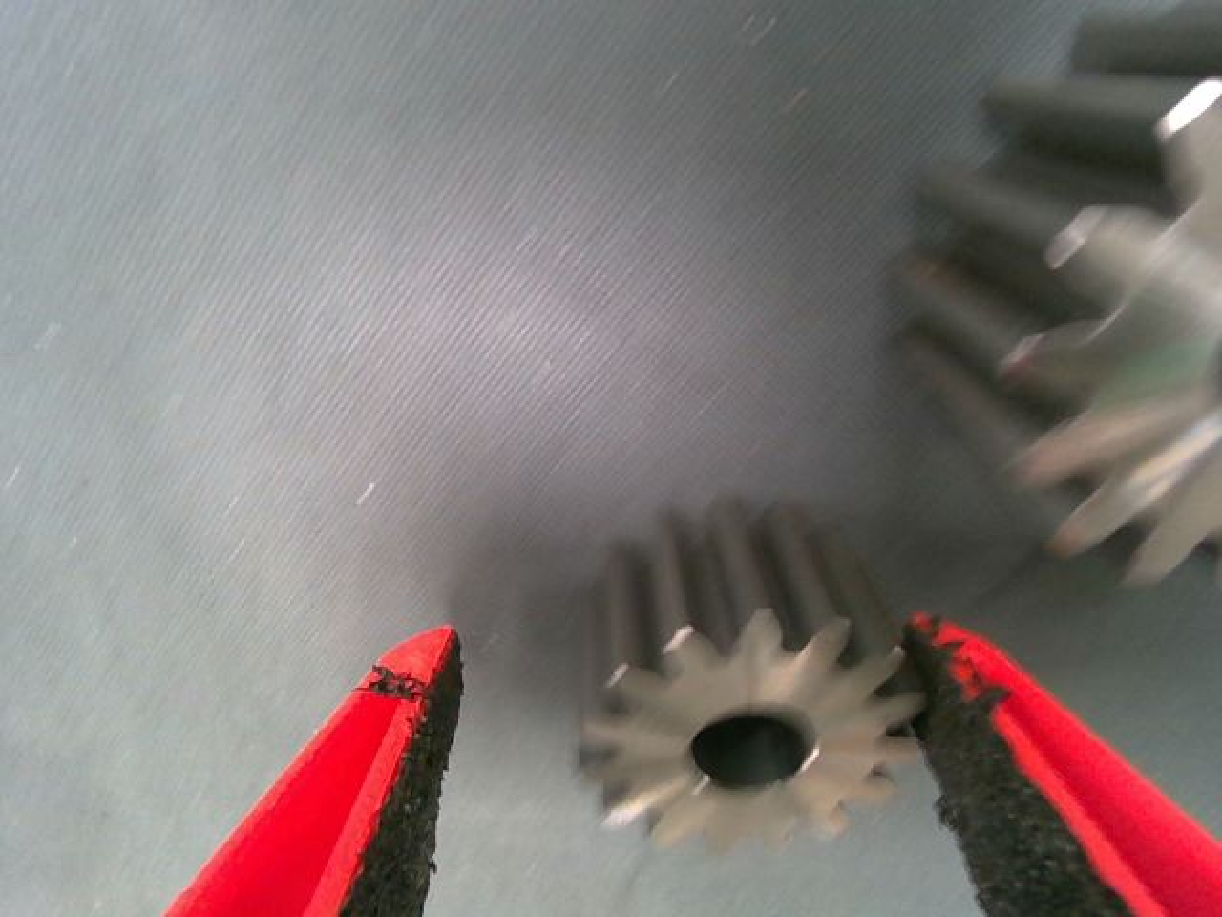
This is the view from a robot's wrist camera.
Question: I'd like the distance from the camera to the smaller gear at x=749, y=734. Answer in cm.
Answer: 9.5cm

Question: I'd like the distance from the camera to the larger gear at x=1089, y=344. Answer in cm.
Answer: 6.0cm

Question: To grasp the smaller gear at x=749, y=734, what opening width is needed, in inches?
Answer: 1.5in

